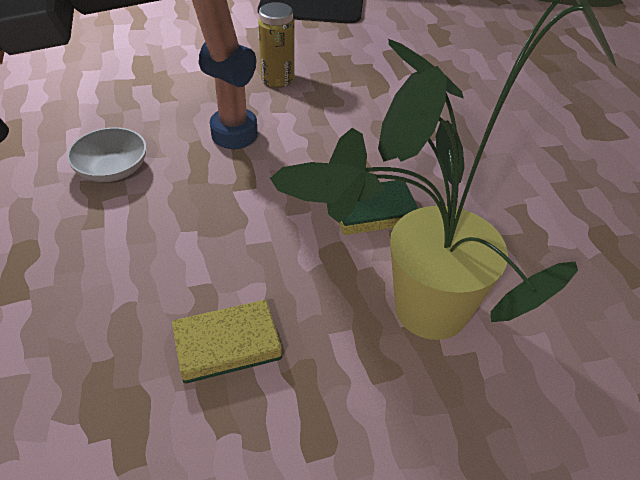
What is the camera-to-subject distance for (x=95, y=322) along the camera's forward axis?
2.383ft

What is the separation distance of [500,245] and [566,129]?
1.491 feet

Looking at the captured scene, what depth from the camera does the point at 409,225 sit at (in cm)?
68.9

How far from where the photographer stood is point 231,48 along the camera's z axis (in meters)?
0.84

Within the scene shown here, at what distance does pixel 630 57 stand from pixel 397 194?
26.42 inches

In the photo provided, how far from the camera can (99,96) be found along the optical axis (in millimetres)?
1049

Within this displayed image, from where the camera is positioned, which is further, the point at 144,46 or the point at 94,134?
the point at 144,46

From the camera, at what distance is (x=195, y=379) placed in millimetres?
672

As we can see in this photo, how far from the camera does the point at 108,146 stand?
0.94 m

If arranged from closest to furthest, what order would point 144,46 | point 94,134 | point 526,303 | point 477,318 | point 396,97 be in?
point 526,303 < point 396,97 < point 477,318 < point 94,134 < point 144,46

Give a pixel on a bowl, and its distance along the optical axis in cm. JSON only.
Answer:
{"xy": [107, 154], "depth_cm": 93.6}

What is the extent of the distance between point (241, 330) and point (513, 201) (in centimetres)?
45.7

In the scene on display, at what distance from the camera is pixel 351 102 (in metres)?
1.06

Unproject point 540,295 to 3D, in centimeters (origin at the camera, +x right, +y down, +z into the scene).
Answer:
(19.1, 4.8, 52.1)

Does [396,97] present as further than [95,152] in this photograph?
No

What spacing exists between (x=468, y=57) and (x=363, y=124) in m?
0.31

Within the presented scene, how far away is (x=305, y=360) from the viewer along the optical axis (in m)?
0.70

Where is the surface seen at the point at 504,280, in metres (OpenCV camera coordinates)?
(0.242, 0.053, 0.789)
